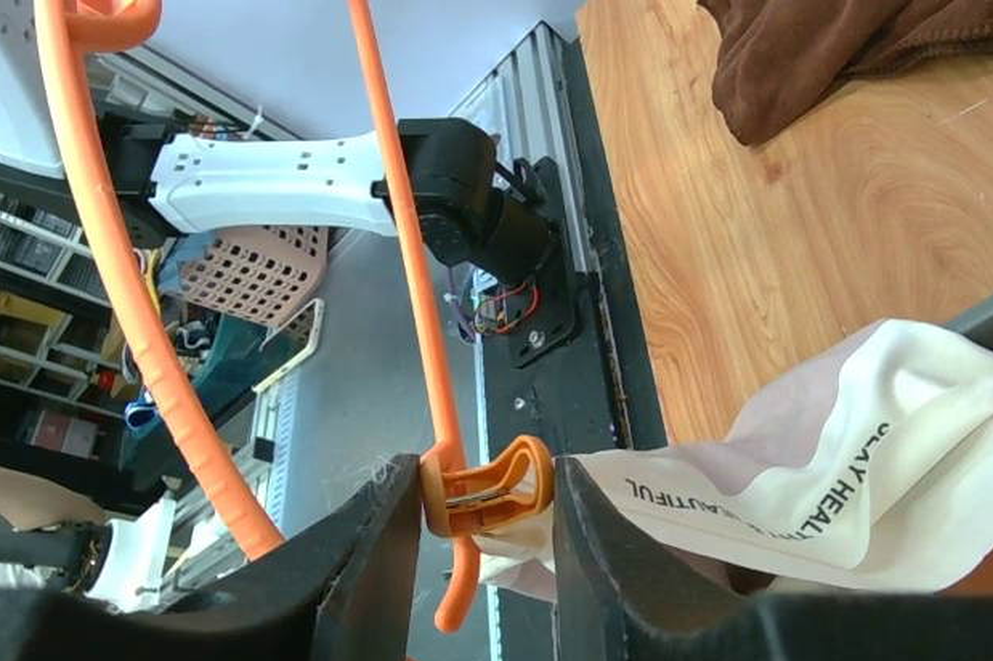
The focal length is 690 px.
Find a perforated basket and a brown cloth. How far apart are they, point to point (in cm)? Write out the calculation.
Perforated basket: at (255, 276), depth ≈ 89.3 cm
Brown cloth: at (799, 44), depth ≈ 40.6 cm
Gap in the image plane ≈ 51.0 cm
Depth gap = 89.3 − 40.6 = 48.7 cm
Straight-line distance = √(gap in the image plane² + depth gap²) = √(51.0² + 48.7²) = 70.5 cm
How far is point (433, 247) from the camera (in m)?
0.510
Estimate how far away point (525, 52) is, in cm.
73.9
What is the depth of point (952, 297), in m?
0.327
